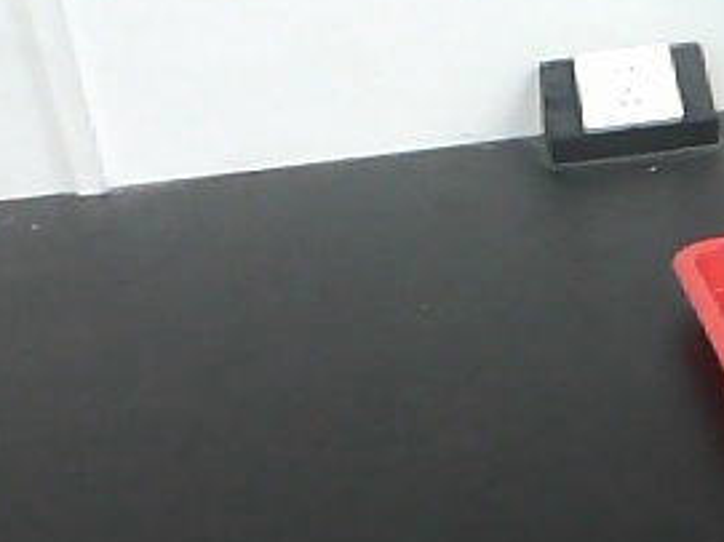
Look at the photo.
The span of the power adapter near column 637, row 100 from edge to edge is 14.4 cm.
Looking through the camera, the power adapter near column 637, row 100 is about 116.1 cm away.
